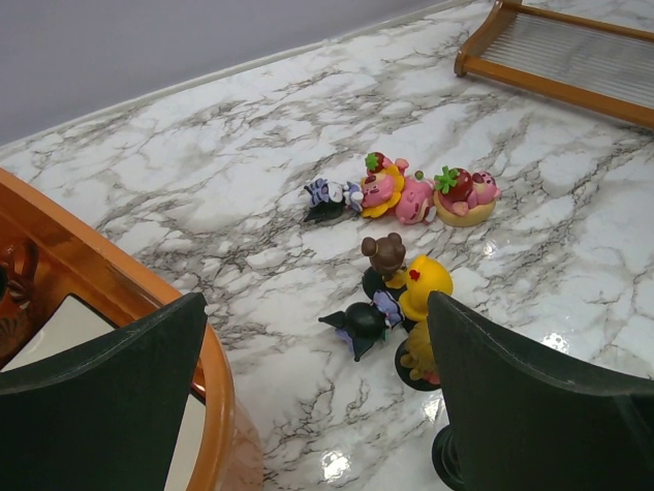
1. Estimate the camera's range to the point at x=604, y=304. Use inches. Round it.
~14 inches
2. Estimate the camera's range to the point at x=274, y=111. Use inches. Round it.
~21 inches
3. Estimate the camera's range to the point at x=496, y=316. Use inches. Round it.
~14 inches
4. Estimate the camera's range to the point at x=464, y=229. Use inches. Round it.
~16 inches
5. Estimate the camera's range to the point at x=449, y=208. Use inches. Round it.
~15 inches
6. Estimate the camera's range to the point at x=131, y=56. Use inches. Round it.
~22 inches
